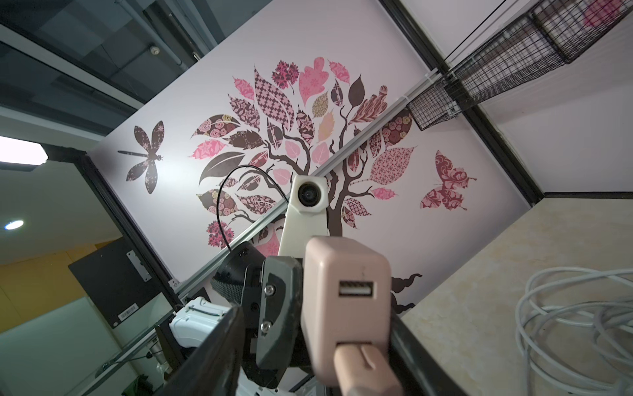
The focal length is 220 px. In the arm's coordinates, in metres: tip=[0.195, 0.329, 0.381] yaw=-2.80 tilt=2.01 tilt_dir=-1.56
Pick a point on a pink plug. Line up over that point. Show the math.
Pink plug: pixel (363, 370)
Going straight down, the gripper lands at: (305, 314)
Offset right in the picture ≈ 0.013 m
Offset up in the picture ≈ -0.032 m
Picture right, in the arm's axes = (cos(yaw), sin(yaw)) = (cos(-2.80), sin(-2.80)) = (-0.942, -0.335)
Picture up, in the arm's axes = (-sin(yaw), cos(yaw)) = (0.335, -0.942)
Move = offset right × picture right + offset up × picture up = 0.013 × (-0.942, -0.335) + (-0.032) × (0.335, -0.942) = (-0.023, 0.026) m
New position = tip + move = (0.195, 0.329) + (-0.023, 0.026) = (0.172, 0.355) m
Distance to move = √((-0.023)² + 0.026²) = 0.035 m
Lined up to begin with (within 0.02 m)? 0.035 ≥ 0.02, so no
